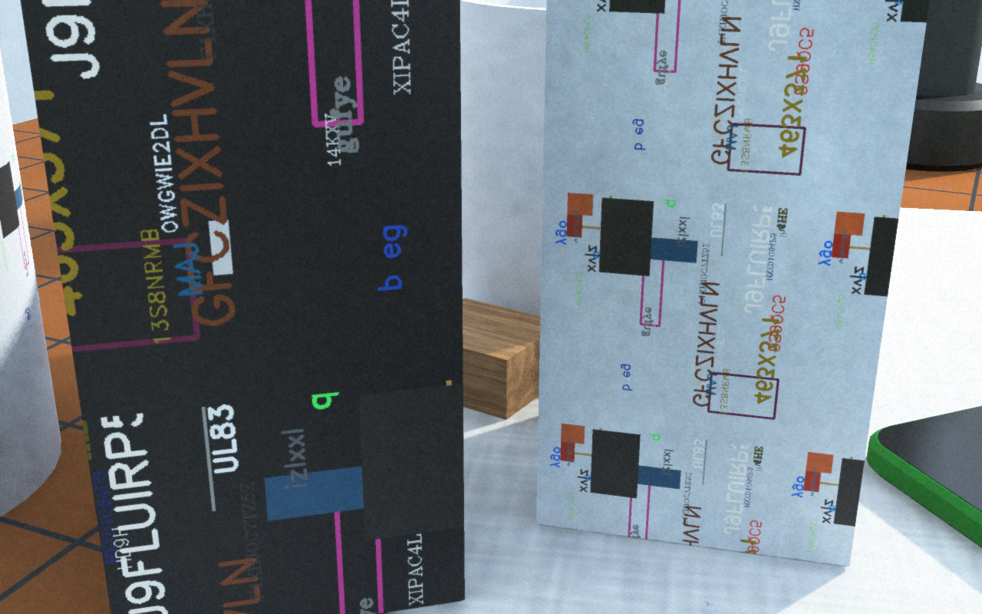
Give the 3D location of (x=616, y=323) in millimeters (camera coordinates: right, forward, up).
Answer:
(27, 243, -4)

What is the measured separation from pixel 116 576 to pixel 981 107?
481 mm

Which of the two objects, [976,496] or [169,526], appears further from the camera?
[976,496]

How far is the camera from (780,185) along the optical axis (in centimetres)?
22.4

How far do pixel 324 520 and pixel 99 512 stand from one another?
0.042 metres

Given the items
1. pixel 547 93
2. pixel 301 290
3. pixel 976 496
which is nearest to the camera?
pixel 301 290

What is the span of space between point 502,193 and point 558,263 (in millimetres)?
98

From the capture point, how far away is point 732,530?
25.4 cm

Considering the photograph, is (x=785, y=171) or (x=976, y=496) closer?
(x=785, y=171)

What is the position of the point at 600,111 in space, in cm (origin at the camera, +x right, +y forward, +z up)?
(2.2, 22.7, 3.9)

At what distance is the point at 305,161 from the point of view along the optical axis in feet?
0.645

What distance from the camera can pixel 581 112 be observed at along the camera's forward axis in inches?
8.97

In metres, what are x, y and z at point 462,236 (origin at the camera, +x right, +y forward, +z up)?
(-0.009, 0.355, 0.022)

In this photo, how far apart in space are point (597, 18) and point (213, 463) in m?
0.112

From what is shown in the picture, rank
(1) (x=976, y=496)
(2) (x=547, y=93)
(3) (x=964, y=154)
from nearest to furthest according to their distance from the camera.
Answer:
(2) (x=547, y=93) → (1) (x=976, y=496) → (3) (x=964, y=154)

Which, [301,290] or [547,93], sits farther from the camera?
[547,93]

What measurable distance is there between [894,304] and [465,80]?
0.569ft

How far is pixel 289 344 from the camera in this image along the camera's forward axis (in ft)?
0.683

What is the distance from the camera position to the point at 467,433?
309 mm

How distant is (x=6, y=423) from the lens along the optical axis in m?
0.269

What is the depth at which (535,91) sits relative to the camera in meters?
0.319

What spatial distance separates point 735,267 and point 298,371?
0.296 ft

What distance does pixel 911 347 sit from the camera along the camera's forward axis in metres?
0.362
